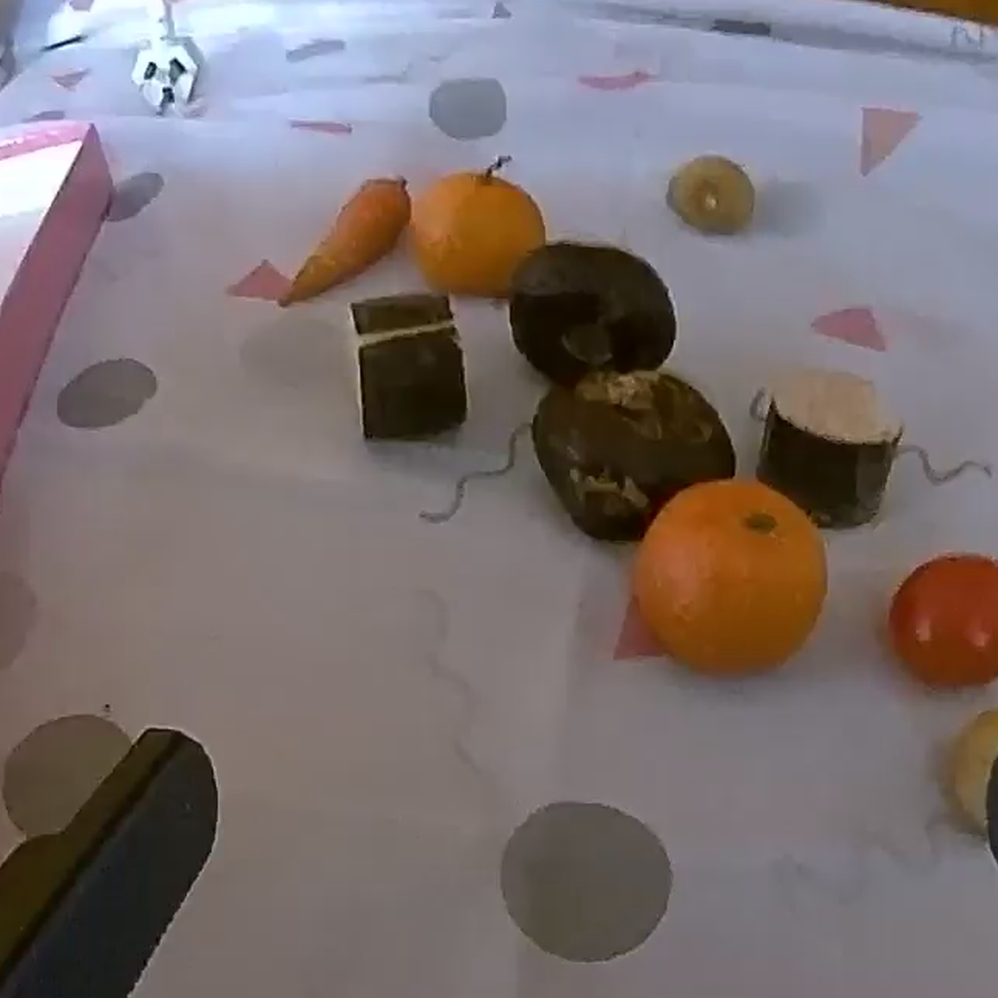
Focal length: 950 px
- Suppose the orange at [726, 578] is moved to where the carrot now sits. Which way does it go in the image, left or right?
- left
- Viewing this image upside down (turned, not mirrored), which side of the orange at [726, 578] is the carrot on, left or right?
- right
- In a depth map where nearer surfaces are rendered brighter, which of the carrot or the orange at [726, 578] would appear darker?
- the carrot
